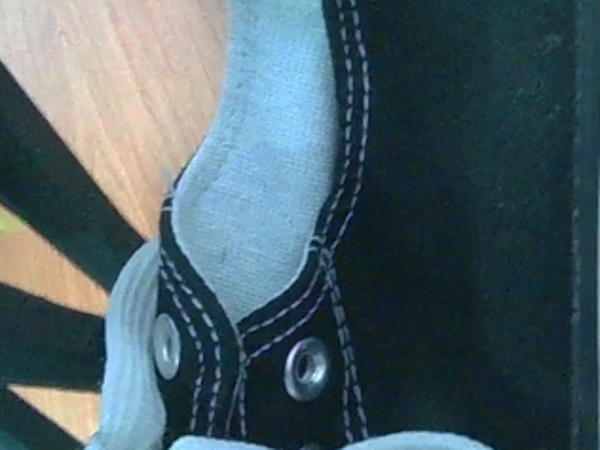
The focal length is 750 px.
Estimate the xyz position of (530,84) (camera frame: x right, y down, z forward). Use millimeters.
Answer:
(33, -20, 103)

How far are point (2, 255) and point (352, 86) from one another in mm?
270

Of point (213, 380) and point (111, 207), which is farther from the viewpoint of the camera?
point (111, 207)

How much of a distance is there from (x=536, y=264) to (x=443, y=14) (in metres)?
0.041

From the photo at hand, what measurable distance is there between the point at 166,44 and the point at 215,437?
0.174 metres

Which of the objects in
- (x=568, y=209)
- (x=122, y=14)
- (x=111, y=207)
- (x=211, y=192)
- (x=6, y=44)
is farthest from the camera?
(x=6, y=44)

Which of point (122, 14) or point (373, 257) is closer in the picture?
point (373, 257)

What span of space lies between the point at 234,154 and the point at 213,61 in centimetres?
11.3

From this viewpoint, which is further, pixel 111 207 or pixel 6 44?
pixel 6 44

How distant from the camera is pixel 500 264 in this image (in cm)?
10.5

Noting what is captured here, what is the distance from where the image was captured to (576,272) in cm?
9.5

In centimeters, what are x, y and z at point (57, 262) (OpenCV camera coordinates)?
(-9.5, 1.5, 29.7)

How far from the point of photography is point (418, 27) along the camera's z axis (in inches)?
4.56

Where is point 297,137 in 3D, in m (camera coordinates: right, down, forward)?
(0.000, -0.014, 0.120)

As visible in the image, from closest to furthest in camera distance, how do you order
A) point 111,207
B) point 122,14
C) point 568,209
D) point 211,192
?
point 568,209
point 211,192
point 111,207
point 122,14

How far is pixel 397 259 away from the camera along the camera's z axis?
11.8 cm

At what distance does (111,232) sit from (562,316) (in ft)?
0.273

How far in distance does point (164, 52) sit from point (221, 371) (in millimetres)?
165

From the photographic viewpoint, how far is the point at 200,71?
0.231 m

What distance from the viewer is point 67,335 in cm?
11.9

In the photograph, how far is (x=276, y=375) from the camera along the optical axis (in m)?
0.109

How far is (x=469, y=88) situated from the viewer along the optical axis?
0.362ft

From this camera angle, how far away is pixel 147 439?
10.6cm
